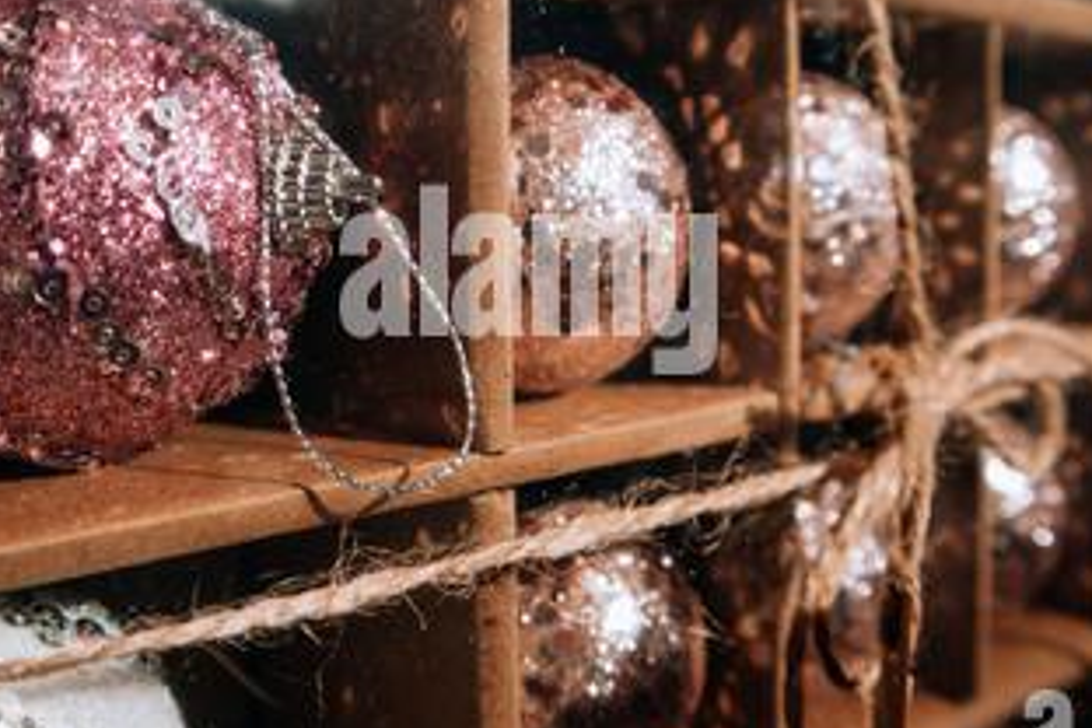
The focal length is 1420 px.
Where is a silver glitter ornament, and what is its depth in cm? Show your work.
Pixel: (593, 222)
Edge pixels: (586, 64), (593, 383)
Apparent span = √((593 − 586)² + (383 − 64)²) = 319 px
Physical span ≈ 5.8 cm
Distance = focal length × physical span ÷ apparent span = 1420 × 5.8 ÷ 319 = 25.8 cm
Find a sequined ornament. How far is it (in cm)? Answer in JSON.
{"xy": [50, 208], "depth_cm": 20.9}
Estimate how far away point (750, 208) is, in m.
0.287
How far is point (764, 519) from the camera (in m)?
0.297
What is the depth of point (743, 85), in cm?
28.9
